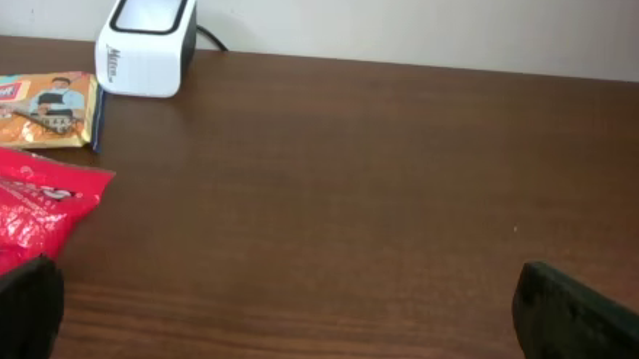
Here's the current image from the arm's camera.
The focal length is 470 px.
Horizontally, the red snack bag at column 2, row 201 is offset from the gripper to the left.
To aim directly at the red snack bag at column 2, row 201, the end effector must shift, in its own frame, down.
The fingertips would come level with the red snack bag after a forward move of 16.4 centimetres.
